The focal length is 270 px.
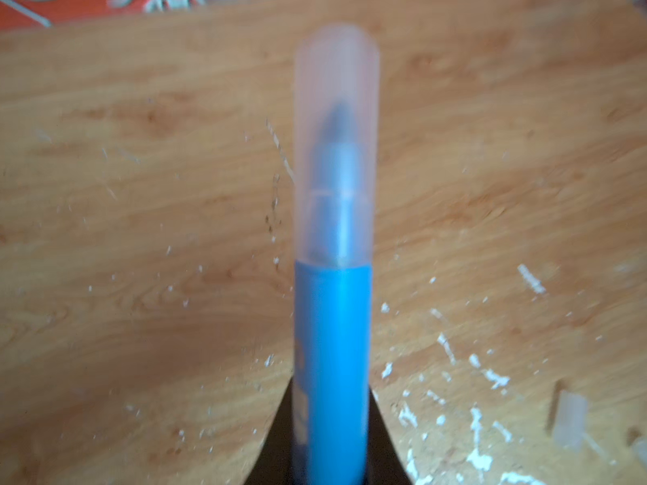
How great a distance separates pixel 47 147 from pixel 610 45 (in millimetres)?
682

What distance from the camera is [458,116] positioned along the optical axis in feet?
0.997

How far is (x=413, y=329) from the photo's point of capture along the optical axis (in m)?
0.229

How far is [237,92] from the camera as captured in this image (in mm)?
296

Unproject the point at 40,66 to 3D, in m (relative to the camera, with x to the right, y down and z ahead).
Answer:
(-0.312, -0.182, 0.292)

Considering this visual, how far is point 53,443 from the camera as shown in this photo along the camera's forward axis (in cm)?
19.1

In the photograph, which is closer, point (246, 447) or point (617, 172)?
point (246, 447)

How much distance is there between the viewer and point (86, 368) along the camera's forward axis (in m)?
0.206

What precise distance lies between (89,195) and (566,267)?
44.6cm

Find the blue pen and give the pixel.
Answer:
[332, 357]

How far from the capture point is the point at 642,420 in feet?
0.716

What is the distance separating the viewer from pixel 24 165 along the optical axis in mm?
254

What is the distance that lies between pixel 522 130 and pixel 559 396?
24.9cm

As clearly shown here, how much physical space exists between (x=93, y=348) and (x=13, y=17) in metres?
0.390

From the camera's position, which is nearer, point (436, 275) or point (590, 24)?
point (436, 275)

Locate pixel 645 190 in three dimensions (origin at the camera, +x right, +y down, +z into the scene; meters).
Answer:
(0.341, -0.051, 0.287)

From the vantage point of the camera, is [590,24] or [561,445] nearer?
[561,445]

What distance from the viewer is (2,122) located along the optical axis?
0.874ft
